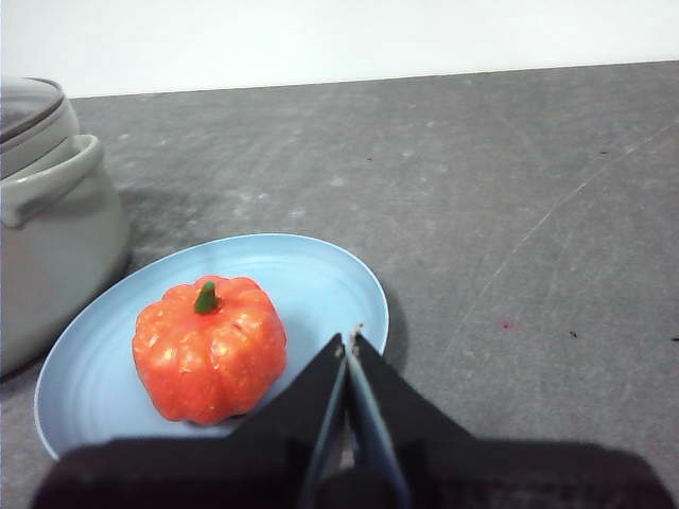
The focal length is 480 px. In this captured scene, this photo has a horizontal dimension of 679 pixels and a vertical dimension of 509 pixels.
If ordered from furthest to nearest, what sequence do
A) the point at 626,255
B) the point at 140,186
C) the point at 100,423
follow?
the point at 140,186 → the point at 626,255 → the point at 100,423

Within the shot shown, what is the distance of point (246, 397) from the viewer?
236 millimetres

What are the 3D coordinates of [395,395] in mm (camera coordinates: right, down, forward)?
(9, 28, 93)

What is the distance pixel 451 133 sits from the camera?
1.751 ft

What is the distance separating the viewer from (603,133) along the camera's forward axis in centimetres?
48.2

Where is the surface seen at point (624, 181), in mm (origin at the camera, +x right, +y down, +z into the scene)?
(231, -60, 402)

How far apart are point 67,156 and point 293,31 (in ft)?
1.73

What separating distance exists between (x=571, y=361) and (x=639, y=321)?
53 millimetres

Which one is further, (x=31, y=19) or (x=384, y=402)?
(x=31, y=19)

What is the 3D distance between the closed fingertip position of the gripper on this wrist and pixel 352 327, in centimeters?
16.4

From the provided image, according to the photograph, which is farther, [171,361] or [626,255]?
[626,255]

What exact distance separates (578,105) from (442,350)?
0.41 metres

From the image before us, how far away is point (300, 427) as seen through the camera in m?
0.08

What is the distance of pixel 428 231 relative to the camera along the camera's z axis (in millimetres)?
381

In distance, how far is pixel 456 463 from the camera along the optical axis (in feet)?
0.18

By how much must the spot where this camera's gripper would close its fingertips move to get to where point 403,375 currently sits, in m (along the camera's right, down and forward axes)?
(0.031, 0.043, 0.135)

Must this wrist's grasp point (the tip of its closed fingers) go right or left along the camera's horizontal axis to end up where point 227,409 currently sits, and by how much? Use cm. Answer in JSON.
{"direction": "left", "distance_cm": 5.9}

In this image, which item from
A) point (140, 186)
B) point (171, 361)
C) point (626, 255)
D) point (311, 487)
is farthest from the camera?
point (140, 186)

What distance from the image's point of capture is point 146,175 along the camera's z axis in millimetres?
542

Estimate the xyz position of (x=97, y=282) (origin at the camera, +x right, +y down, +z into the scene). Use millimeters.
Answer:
(-168, 20, 322)

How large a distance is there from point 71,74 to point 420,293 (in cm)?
82.9

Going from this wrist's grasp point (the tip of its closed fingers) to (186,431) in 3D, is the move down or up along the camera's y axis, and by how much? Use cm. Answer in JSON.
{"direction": "down", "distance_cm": 6.7}

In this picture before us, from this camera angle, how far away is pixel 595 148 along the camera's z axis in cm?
45.8

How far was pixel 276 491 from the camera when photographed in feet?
0.17

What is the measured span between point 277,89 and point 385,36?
18.6 cm

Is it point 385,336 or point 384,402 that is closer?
point 384,402

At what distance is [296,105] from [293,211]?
0.30 meters
